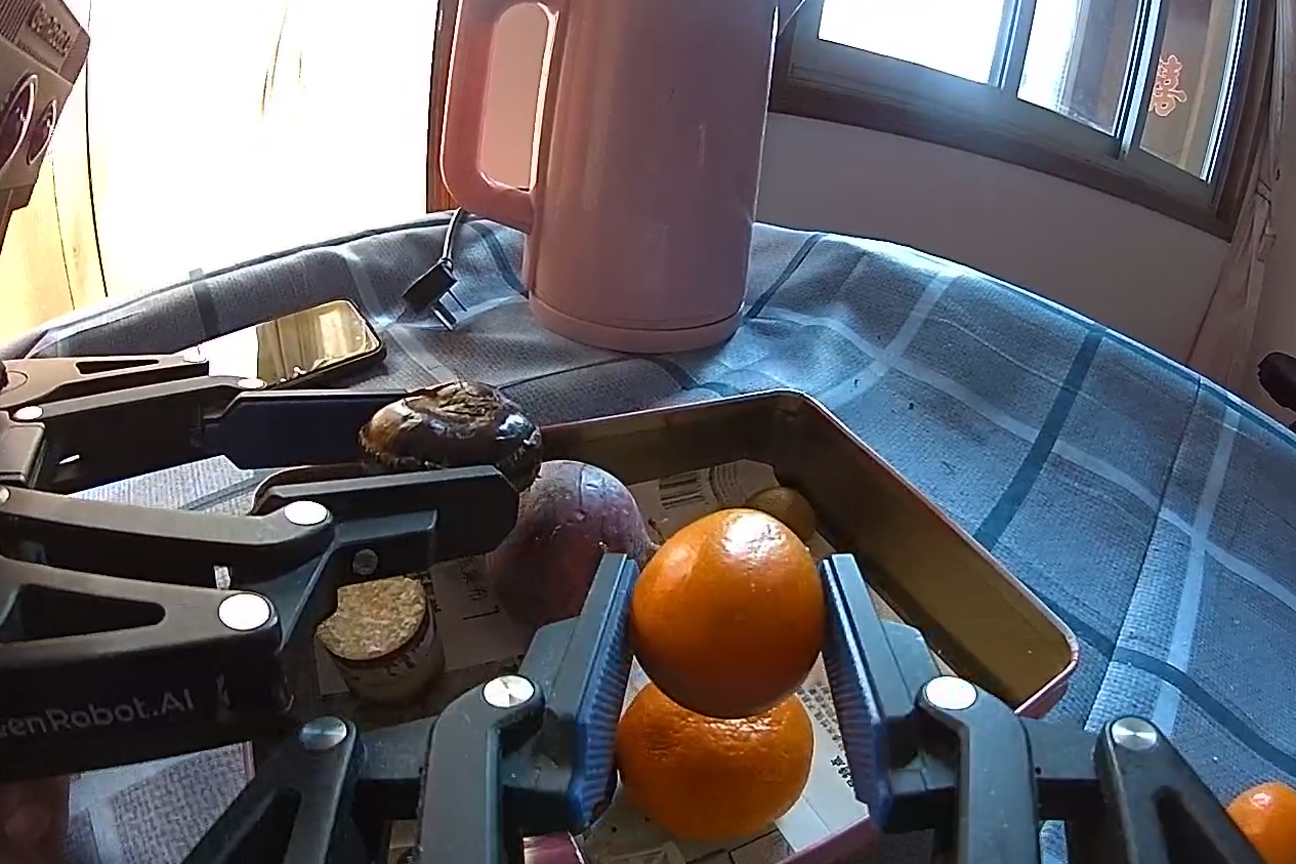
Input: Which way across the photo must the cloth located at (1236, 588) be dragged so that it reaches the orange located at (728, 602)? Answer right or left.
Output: left
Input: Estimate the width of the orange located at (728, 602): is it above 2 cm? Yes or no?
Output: Yes
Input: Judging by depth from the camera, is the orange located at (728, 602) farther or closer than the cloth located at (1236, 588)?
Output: closer
